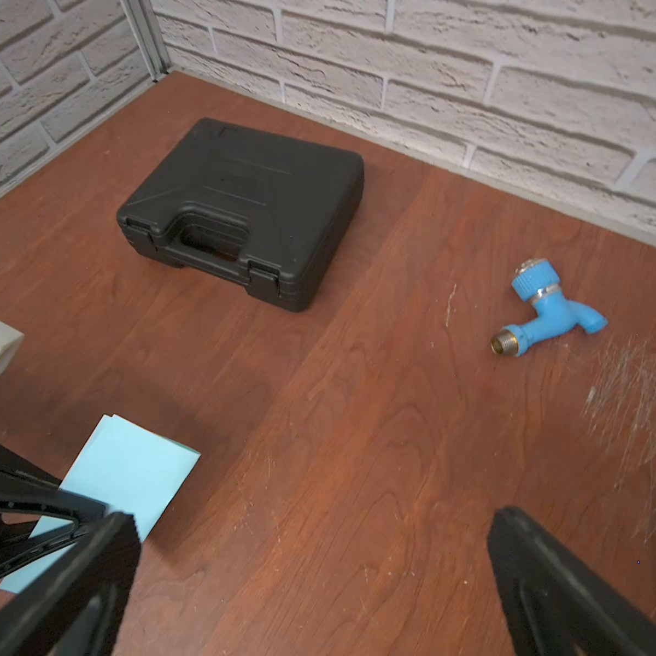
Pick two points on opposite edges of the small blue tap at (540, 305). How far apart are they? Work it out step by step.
Physical span ≈ 7.4 cm
Edges: (527, 260), (550, 337)
Span in the image = √((550 - 527)² + (337 - 260)²) = 80 px
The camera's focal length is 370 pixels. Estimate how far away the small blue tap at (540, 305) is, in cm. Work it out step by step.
Depth = focal length · physical span / span in the image = 370 · 7.4 / 80 = 34.2 cm
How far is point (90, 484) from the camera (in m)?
0.251
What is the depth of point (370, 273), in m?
0.423
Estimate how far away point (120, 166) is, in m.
0.547
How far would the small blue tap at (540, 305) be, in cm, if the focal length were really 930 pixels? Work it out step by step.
Depth = focal length · physical span / span in the image = 930 · 7.4 / 80 = 86.0 cm
